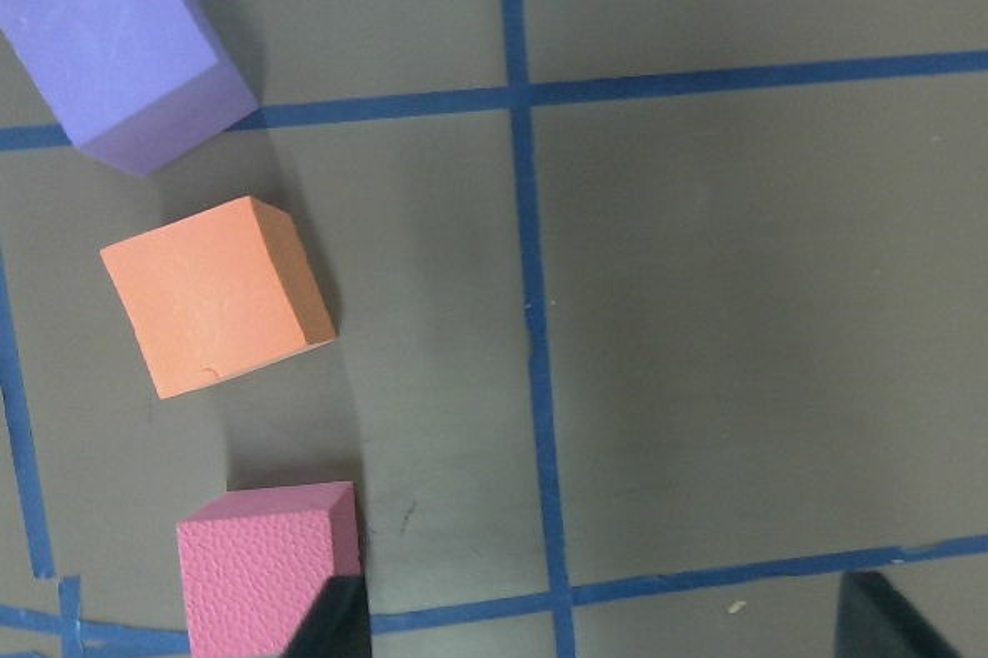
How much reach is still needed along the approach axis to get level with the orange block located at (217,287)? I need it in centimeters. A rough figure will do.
Counting only the direction the gripper points, the orange block located at (217,287) is ahead of the jaw tips by 15 centimeters.

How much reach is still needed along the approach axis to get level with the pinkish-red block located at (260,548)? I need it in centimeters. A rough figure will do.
Counting only the direction the gripper points, the pinkish-red block located at (260,548) is ahead of the jaw tips by 14 centimeters.

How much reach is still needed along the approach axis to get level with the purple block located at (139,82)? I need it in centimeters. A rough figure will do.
Counting only the direction the gripper points, the purple block located at (139,82) is ahead of the jaw tips by 15 centimeters.

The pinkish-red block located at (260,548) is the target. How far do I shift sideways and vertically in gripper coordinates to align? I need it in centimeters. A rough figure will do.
Aligning the claw with the pinkish-red block located at (260,548) in the tool frame takes 13 centimeters left and 5 centimeters down.

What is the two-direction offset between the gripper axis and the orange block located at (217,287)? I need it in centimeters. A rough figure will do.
The in-plane displacement from the gripper axis to the orange block located at (217,287) amounts to 14 centimeters left and 5 centimeters up.

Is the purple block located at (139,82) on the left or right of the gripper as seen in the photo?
From the hand's current position, the purple block located at (139,82) is to the left.

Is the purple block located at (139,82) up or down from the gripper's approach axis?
To aim directly at the purple block located at (139,82), the end effector must shift, in its own frame, up.

